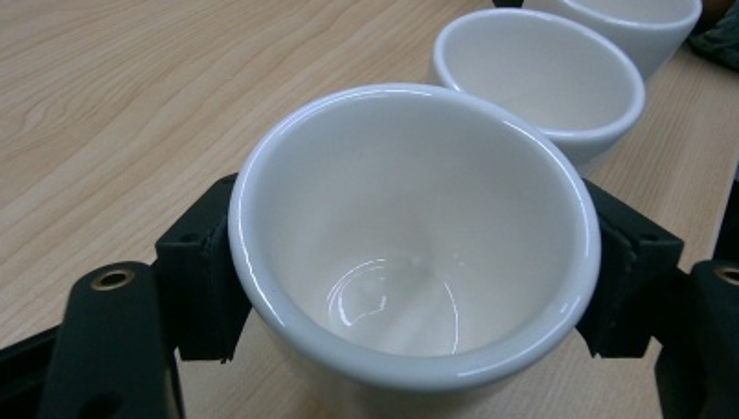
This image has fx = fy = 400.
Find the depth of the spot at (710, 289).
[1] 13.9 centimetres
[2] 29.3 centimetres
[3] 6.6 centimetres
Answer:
[3] 6.6 centimetres
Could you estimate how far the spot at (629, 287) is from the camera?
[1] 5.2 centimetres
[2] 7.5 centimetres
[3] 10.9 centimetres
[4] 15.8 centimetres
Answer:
[2] 7.5 centimetres
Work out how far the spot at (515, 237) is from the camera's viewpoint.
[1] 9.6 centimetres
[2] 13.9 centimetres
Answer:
[1] 9.6 centimetres
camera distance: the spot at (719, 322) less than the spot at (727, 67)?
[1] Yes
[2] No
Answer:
[1] Yes
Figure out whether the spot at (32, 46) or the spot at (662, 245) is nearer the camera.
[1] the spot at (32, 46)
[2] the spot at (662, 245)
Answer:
[2] the spot at (662, 245)
